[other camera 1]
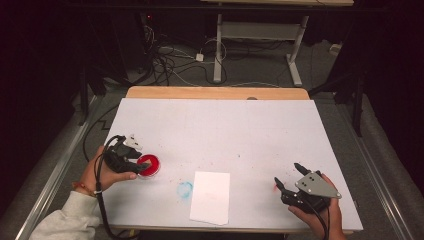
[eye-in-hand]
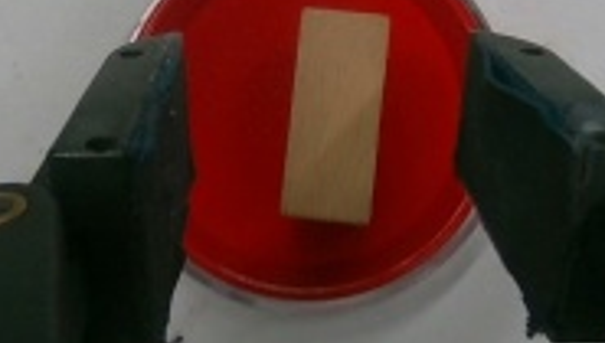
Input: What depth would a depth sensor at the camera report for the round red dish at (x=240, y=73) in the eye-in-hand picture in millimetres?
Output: Around 146 millimetres
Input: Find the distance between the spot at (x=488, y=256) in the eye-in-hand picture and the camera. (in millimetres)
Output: Around 151 millimetres
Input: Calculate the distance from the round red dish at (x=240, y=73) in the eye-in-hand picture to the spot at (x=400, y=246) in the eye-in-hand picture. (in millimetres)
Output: Around 48 millimetres
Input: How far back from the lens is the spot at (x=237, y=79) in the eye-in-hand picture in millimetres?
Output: Around 146 millimetres
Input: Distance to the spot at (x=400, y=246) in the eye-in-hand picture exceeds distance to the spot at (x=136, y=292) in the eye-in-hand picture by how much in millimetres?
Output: Around 57 millimetres
